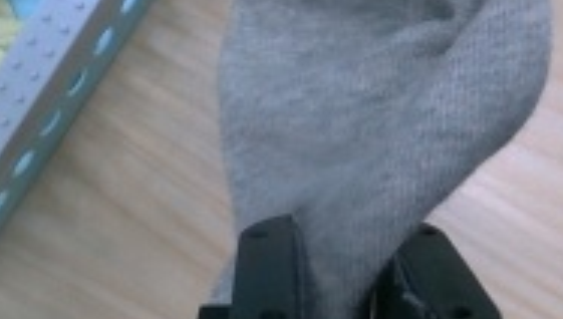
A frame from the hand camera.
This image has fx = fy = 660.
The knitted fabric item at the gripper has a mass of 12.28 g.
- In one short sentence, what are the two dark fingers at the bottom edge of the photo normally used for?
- They are used to grasp and hold objects.
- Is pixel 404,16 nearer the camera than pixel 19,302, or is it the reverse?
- pixel 404,16
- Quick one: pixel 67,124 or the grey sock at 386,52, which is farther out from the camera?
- pixel 67,124
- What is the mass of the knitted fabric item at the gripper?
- 12.28 g
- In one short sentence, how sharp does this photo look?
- The photo is rather soft and blurry.
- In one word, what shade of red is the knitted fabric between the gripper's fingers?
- Grey
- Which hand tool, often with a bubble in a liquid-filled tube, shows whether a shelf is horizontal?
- A spirit level
